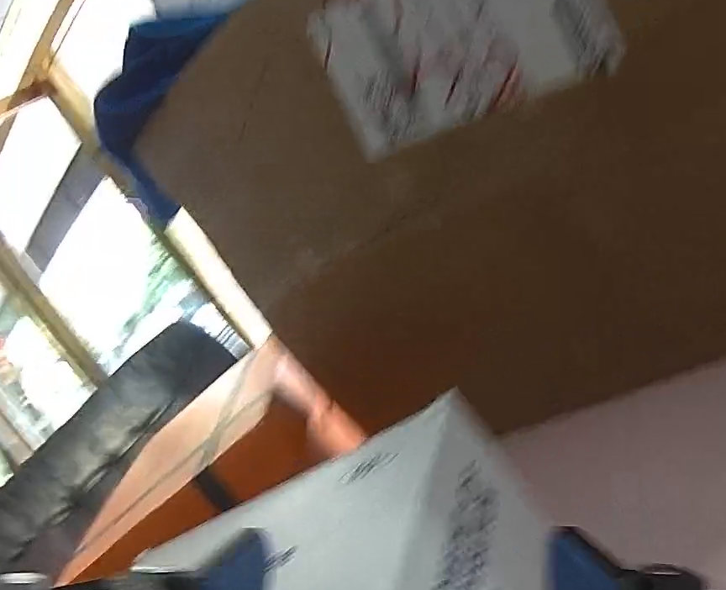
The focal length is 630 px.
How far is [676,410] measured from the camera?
0.268 meters

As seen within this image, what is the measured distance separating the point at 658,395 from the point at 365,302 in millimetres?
162

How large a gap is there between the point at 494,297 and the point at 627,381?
0.082 meters

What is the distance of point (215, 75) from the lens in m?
0.314

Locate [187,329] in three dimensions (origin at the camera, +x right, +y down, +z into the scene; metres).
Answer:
(-0.603, 0.106, 2.105)

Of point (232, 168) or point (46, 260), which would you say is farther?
point (46, 260)

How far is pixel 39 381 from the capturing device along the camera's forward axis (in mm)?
3446

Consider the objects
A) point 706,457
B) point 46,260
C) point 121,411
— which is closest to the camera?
point 706,457

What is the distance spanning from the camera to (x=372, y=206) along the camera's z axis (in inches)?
12.23

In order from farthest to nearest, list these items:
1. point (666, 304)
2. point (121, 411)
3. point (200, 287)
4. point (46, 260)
1. point (46, 260)
2. point (200, 287)
3. point (121, 411)
4. point (666, 304)

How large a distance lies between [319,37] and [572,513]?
24.8 centimetres

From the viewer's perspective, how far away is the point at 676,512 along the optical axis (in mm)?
214

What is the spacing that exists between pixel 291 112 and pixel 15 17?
302.6cm

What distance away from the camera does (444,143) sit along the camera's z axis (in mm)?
278

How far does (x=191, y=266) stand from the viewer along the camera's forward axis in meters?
2.901

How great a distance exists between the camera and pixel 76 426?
5.879 feet

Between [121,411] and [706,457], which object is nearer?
[706,457]

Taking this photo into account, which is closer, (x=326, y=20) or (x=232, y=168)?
(x=326, y=20)

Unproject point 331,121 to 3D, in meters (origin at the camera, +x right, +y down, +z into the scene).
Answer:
(-0.016, -0.085, 0.298)

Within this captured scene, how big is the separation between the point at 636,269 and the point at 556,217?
43 mm

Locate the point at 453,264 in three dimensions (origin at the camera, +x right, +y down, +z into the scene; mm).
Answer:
(44, -15, 307)

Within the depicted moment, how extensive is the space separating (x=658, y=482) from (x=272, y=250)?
23.5 centimetres

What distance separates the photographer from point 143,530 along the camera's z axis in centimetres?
31.7
